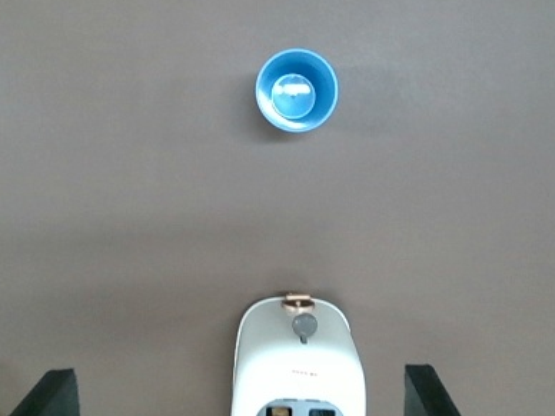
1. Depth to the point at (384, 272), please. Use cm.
About 68.4 centimeters.
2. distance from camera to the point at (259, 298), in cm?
About 68.9 centimeters.
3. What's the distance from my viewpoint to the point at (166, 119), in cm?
About 65.4 centimeters.
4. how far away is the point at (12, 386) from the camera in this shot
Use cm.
About 70.9 centimeters.
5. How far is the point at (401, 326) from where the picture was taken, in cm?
About 69.6 centimeters.
